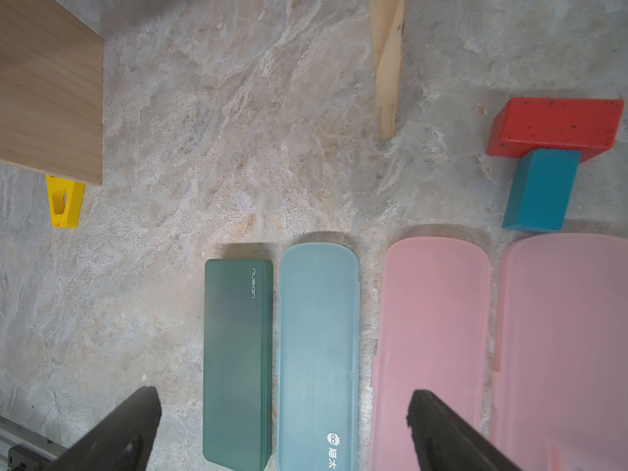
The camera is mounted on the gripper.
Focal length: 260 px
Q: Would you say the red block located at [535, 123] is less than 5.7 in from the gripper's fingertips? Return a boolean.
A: False
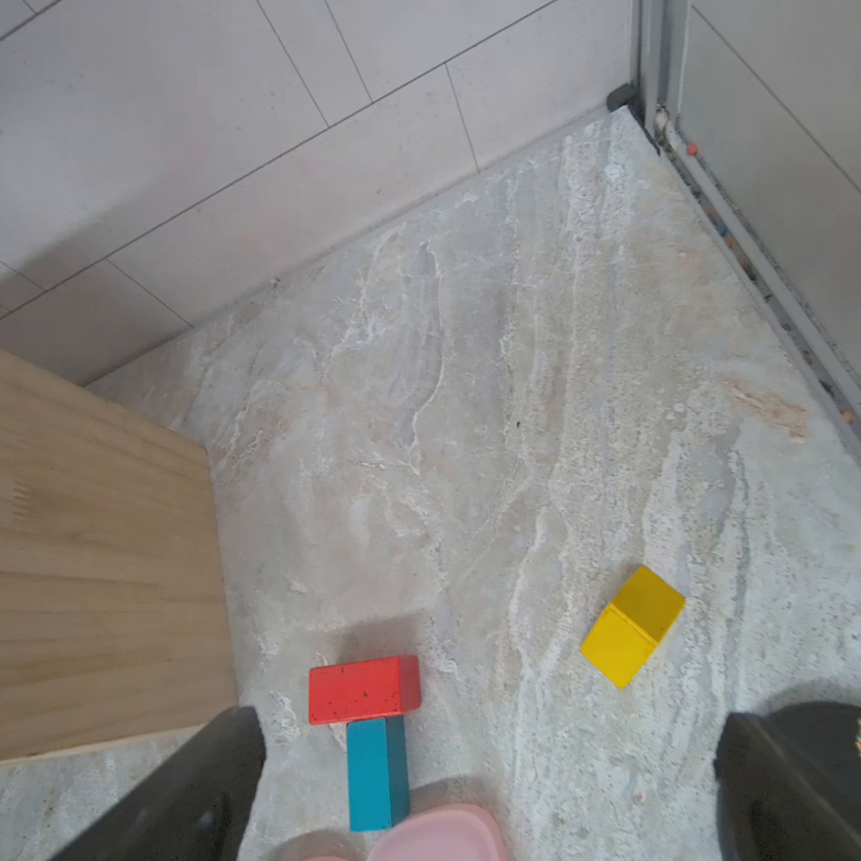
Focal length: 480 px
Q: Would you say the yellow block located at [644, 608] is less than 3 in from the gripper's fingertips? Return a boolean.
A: False
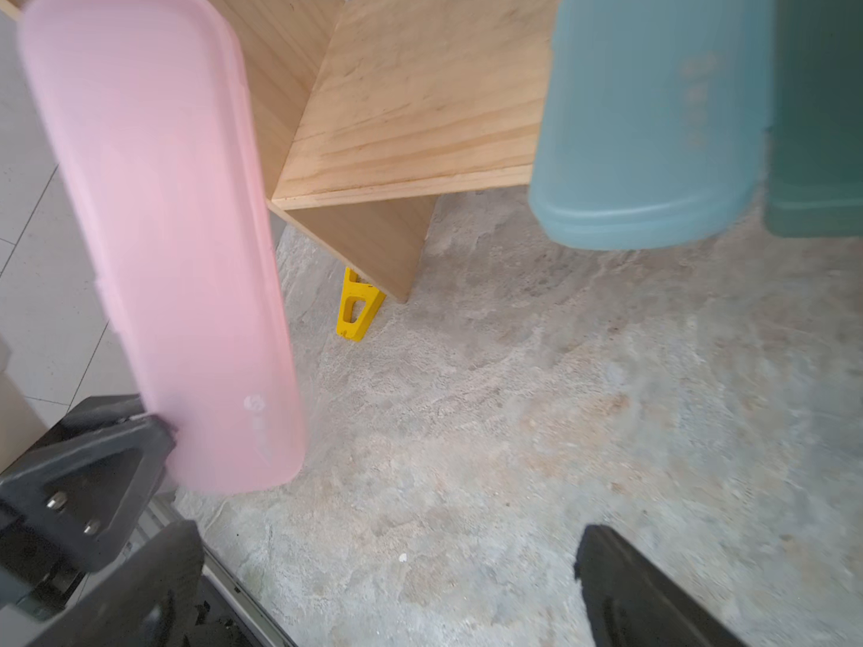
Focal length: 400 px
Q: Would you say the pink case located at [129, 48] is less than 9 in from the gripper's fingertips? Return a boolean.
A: True
